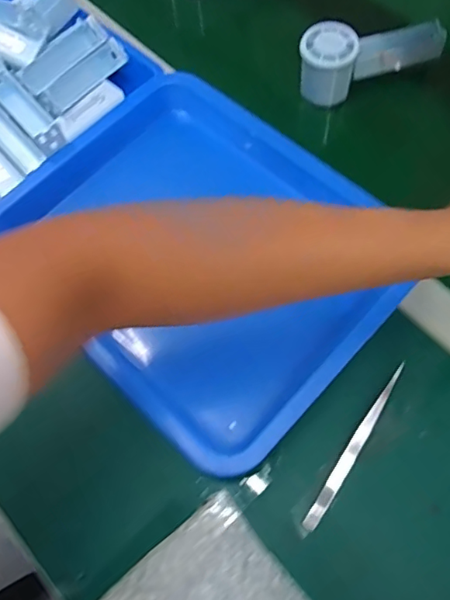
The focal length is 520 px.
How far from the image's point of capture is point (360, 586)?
37.4 cm

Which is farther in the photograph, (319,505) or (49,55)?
(49,55)

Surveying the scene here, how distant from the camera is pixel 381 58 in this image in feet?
1.720

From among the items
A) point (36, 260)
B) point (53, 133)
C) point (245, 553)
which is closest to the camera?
point (36, 260)

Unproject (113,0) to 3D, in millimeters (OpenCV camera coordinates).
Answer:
(-169, -458, 805)

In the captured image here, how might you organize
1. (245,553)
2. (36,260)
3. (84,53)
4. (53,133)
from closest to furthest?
(36,260), (245,553), (53,133), (84,53)

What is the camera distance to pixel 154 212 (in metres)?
0.298

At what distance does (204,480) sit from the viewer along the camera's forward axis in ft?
1.311

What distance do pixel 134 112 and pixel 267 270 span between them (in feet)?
0.963

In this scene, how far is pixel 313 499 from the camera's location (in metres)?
0.385

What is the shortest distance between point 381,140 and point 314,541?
767 mm

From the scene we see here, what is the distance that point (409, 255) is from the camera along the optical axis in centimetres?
29.5

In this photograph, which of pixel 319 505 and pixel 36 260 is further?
pixel 319 505

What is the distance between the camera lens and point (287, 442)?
0.402m

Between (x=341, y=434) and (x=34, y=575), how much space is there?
341 millimetres

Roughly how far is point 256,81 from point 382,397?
2.388 feet

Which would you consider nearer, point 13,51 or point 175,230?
point 175,230

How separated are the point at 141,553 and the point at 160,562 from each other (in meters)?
0.016

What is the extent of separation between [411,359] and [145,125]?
13.29 inches

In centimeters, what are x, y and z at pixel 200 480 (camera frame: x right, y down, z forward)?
(-1.9, 13.9, 40.0)

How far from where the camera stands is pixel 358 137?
93.9 cm

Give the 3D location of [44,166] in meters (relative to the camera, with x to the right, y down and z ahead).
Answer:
(-0.169, -0.125, 0.496)

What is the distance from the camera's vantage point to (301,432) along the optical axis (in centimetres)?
40.4
